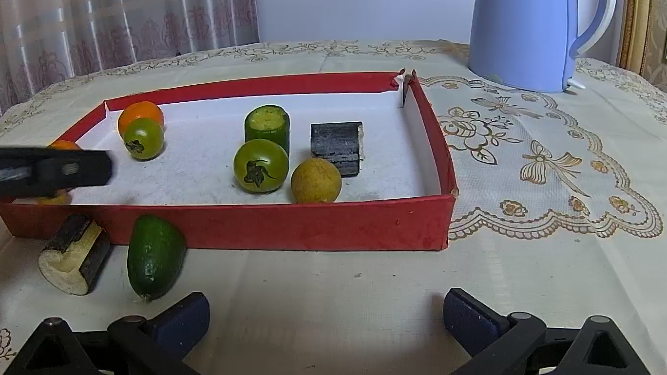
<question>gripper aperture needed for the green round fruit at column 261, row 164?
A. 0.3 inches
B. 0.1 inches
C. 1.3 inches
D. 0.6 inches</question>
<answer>C</answer>
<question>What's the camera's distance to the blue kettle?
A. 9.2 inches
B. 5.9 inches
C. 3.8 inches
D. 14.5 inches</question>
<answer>D</answer>
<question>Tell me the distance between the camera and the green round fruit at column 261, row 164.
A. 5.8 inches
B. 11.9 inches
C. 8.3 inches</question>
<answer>C</answer>
